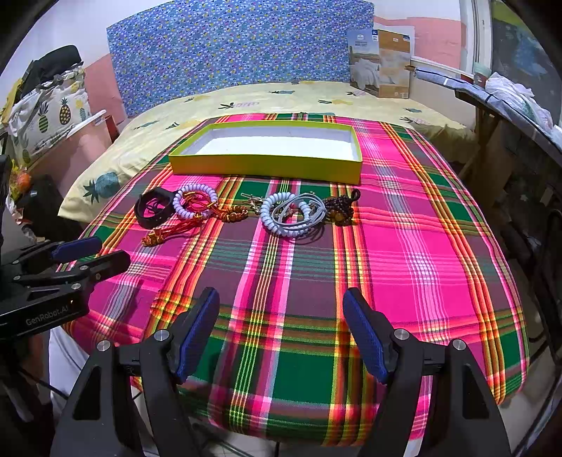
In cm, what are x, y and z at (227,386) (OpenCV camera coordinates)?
(-3.4, 9.7, 11.3)

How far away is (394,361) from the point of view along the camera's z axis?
0.062 metres

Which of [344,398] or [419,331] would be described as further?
[419,331]

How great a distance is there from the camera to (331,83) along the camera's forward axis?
1285mm

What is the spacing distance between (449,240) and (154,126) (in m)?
1.138

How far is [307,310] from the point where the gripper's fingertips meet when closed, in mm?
34

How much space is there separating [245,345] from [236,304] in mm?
33

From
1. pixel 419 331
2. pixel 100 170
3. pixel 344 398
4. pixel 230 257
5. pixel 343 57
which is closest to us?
pixel 344 398

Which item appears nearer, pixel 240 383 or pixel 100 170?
pixel 240 383

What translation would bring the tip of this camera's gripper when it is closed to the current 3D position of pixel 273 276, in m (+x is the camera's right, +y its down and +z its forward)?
(-0.006, -0.004, 0.046)

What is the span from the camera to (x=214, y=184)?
10.81 inches

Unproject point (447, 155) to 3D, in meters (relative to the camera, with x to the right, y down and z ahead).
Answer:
(0.803, -0.385, 0.752)

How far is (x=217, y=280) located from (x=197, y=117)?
3.002 ft

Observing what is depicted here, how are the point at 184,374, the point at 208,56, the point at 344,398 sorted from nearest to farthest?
1. the point at 184,374
2. the point at 344,398
3. the point at 208,56

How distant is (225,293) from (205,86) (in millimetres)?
1554

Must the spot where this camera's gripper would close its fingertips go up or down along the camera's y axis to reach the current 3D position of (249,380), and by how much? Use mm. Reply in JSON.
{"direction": "down", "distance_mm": 57}

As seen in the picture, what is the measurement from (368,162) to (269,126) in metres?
0.192

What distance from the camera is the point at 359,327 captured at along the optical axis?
0.296 ft

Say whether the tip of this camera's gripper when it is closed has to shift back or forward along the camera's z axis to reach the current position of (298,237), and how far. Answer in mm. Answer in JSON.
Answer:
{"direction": "forward", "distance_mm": 76}

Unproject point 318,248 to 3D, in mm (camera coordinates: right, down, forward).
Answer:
(35, 11, 194)

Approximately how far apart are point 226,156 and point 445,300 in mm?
295

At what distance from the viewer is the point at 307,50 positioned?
3.693ft

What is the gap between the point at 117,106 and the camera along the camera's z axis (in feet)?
3.282

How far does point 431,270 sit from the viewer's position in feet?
0.546

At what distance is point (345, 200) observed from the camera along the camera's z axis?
0.687 ft

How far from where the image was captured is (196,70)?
106.8cm
